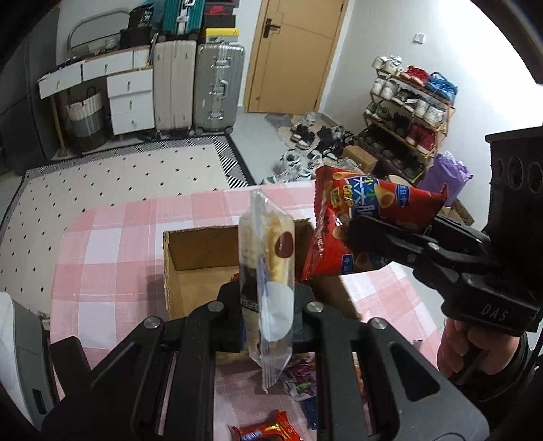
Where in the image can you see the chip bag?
(367, 210)

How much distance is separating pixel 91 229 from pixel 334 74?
11.022 feet

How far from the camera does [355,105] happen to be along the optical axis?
232.1 centimetres

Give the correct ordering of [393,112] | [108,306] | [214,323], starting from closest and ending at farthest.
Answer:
[214,323], [108,306], [393,112]

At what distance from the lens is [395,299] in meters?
0.375

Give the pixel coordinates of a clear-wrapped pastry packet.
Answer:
(268, 271)

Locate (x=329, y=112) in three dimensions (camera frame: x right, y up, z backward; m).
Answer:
(0.961, 1.665, -2.837)

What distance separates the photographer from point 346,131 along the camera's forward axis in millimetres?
2428

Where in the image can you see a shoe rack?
(407, 112)

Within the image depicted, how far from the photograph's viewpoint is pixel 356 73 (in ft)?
6.932

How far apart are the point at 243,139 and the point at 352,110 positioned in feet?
5.298

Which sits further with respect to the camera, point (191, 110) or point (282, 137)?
point (282, 137)

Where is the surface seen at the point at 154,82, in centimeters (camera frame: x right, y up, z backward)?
(-89.9, 111.5, -124.6)

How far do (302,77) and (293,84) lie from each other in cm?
17.0

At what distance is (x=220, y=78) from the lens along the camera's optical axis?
1425mm

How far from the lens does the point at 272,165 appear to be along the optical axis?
1.722 meters

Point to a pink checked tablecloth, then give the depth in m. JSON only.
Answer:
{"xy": [112, 258], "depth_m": 0.338}

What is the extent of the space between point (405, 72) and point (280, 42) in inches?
56.36

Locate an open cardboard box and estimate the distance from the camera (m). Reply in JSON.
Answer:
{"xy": [200, 271], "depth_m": 0.363}

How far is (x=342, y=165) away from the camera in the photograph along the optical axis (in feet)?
6.081

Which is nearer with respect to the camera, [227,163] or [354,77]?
[227,163]

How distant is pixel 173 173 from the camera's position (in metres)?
1.400
